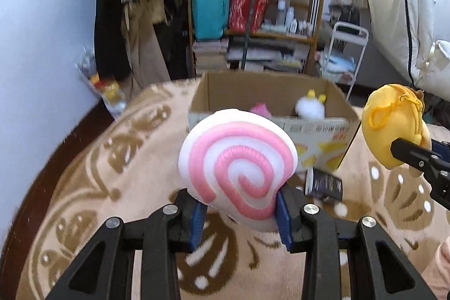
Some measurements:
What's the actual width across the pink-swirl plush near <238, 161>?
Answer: about 2.1 in
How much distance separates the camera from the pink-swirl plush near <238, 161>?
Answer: about 3.5 in
